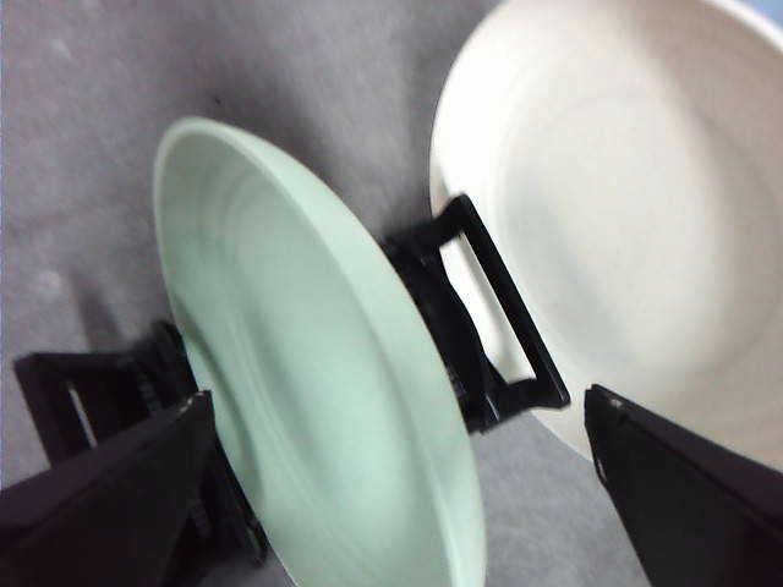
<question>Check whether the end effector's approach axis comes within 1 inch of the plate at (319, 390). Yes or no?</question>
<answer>no</answer>
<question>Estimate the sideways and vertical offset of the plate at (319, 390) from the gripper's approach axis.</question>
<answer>1.3 inches to the left, 1.7 inches down</answer>
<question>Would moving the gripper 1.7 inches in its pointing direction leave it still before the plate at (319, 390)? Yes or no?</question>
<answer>yes</answer>
